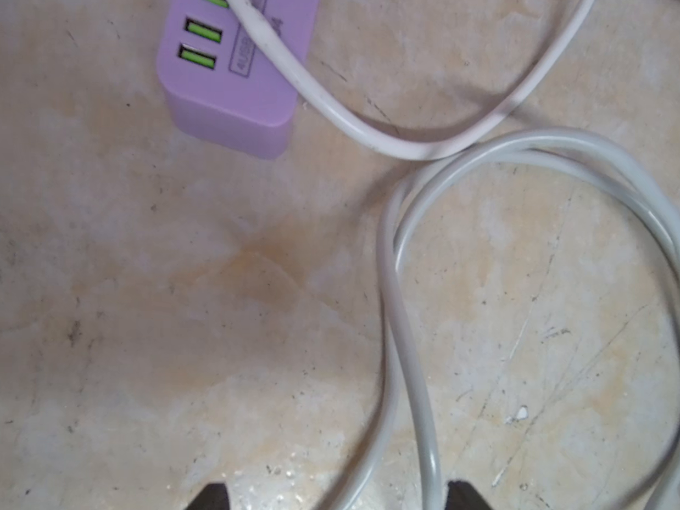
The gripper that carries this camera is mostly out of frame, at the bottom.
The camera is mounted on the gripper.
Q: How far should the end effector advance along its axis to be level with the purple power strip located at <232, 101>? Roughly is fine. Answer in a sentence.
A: Ignoring sideways offset, the purple power strip located at <232, 101> is ahead of the fingertips along the tool axis by 9cm.
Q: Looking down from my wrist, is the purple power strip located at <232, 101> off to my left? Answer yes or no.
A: yes
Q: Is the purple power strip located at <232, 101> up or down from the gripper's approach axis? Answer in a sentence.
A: In the tool frame, the vertical direction toward the purple power strip located at <232, 101> is up.
